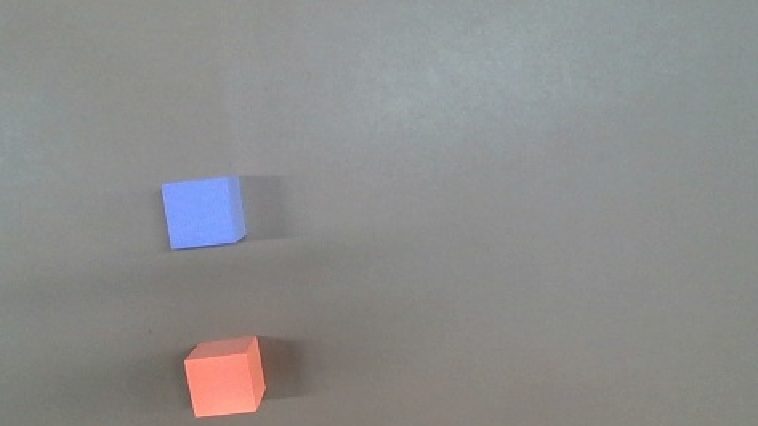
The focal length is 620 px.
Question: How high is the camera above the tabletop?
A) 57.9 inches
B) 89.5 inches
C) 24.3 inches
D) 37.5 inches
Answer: C) 24.3 inches

